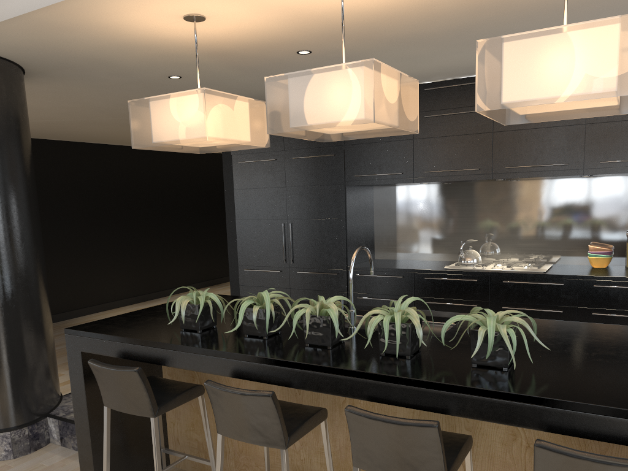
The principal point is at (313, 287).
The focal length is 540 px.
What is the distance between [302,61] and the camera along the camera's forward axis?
13.1 ft

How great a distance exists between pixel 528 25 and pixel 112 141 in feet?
23.2

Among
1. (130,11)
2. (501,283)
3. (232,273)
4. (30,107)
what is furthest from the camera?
(232,273)

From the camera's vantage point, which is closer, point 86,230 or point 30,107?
point 30,107

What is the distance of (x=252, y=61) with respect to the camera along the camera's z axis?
12.9 ft

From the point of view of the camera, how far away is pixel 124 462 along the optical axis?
330 cm

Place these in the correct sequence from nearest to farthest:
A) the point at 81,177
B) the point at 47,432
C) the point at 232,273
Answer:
the point at 47,432
the point at 232,273
the point at 81,177

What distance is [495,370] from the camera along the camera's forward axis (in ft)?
6.79

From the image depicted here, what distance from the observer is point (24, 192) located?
3.82m

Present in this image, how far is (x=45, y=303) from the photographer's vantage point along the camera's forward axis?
4.06 metres

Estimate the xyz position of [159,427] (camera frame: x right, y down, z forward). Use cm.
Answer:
(-93, 84, 326)

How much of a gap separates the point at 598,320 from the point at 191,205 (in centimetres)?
807

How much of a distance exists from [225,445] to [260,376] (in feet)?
3.88

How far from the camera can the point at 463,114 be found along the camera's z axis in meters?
4.76

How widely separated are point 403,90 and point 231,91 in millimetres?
2878

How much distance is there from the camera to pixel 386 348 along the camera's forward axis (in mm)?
2315

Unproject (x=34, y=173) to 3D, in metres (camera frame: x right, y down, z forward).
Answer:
(-2.08, -0.84, 4.02)

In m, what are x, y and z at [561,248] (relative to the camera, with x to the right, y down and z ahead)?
(2.36, -0.37, 5.17)

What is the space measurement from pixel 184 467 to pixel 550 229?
154 inches

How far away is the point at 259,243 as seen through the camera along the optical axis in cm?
609

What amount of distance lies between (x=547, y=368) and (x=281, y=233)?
4.15 meters

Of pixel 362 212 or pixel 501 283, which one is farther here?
pixel 362 212

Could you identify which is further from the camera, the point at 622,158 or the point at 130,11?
the point at 622,158
